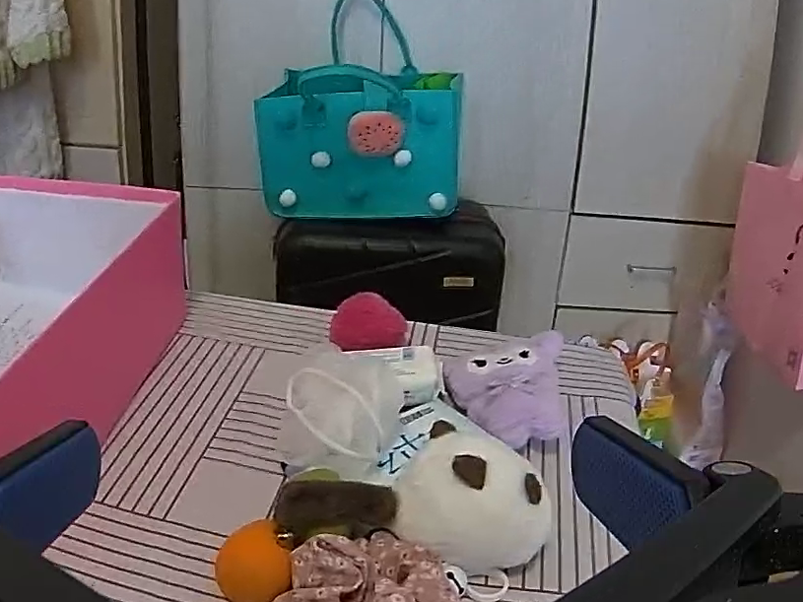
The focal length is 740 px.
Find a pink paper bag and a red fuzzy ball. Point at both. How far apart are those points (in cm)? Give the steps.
Pink paper bag: pixel (800, 215), depth ≈ 87.6 cm
Red fuzzy ball: pixel (368, 322), depth ≈ 54.9 cm
Offset in the image plane ≈ 63.4 cm
Depth offset = 87.6 − 54.9 = 32.7 cm
Distance = √(offset in the image plane² + depth offset²) = √(63.4² + 32.7²) = 71.3 cm
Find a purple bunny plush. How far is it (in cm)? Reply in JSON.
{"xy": [510, 393], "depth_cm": 45.9}
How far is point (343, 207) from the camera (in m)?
1.120
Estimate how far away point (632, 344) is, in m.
1.351
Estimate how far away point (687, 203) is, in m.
1.226
